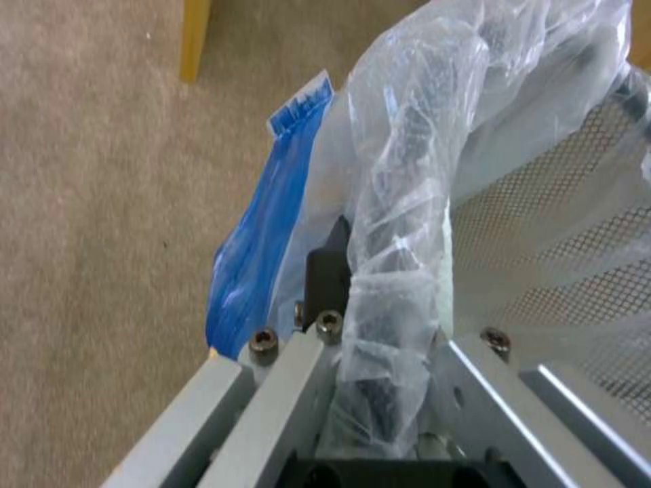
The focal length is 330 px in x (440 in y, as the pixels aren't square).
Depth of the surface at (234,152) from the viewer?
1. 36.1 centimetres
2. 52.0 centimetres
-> 2
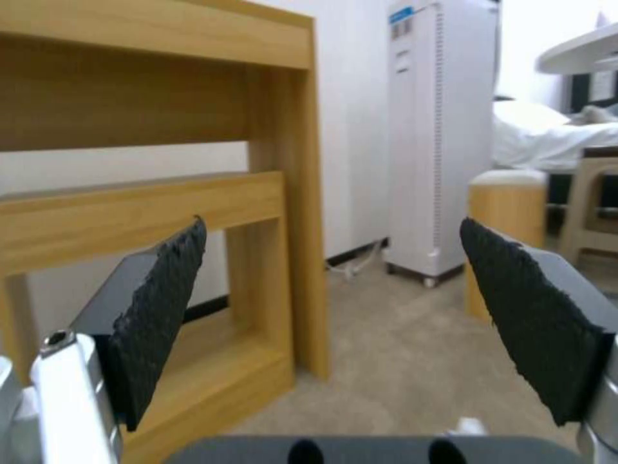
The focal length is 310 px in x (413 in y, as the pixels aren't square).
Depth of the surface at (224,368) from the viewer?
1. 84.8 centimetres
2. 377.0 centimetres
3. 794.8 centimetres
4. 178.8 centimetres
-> 1
